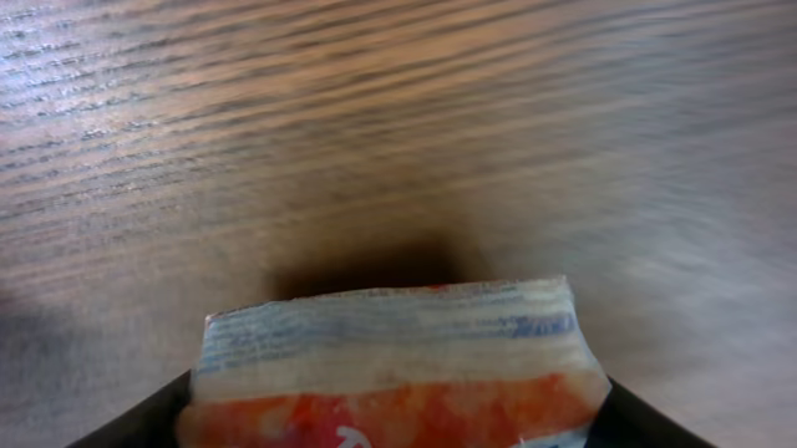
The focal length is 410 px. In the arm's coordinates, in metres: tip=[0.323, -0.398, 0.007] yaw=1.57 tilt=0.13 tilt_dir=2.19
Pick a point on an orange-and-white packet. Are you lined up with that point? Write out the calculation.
Orange-and-white packet: at (392, 361)
Spot straight below the gripper: (390, 331)
Offset right in the image ≈ -0.002 m
Offset up in the image ≈ 0.021 m (measured parallel to the ground, though from here the point appears below the landing spot)
Image right, in the arm's axes = (cos(yaw), sin(yaw)) = (cos(1.57), sin(1.57)) = (0.001, 1.000)
Image up, in the arm's axes = (-sin(yaw), cos(yaw)) = (-1.000, 0.001)
Move = offset right × image right + offset up × image up = -0.002 × (0.001, 1.000) + 0.021 × (-1.000, 0.001) = (-0.021, -0.002) m
Target = tip + move = (0.323, -0.398) + (-0.021, -0.002) = (0.302, -0.400) m
Length of the move = √((-0.021)² + (-0.002)²) = 0.021 m
Lined up (within 0.02 m)? 0.021 ≥ 0.02, so no
